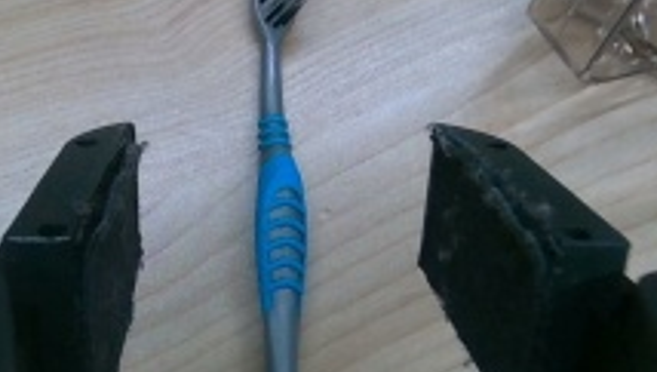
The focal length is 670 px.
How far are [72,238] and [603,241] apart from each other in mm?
58

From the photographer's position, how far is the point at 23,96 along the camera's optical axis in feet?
0.571

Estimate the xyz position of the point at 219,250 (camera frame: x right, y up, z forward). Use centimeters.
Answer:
(-2.8, -1.6, 16.7)

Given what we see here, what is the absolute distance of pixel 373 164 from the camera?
7.04 inches

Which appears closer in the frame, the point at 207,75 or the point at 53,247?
the point at 53,247

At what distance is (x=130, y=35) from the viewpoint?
183 millimetres

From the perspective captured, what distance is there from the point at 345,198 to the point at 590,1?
0.071 meters

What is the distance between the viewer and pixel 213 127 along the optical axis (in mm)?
177

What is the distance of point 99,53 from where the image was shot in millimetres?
180

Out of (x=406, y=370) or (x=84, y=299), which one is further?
(x=406, y=370)

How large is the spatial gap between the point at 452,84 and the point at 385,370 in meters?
0.078

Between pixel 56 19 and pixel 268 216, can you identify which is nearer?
pixel 268 216

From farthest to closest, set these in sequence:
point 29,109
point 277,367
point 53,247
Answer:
point 29,109 > point 277,367 > point 53,247

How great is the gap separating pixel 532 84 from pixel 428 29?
3.2 cm

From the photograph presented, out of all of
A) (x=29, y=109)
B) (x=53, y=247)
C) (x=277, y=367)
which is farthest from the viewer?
(x=29, y=109)

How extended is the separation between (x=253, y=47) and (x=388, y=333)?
8.4 cm

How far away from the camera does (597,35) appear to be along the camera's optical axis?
15.4cm

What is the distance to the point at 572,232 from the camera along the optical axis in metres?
0.079

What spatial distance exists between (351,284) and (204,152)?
0.051 m

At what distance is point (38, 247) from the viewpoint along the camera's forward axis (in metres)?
0.071

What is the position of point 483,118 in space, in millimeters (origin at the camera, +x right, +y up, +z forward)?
(40, 18, 186)

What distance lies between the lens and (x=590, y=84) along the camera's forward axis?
192mm

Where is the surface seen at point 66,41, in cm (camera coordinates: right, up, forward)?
(-7.5, 4.1, 18.0)
